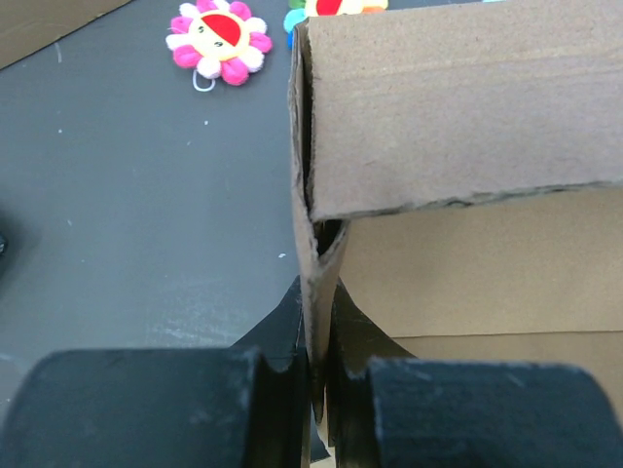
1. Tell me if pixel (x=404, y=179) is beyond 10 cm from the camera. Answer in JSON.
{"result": false}
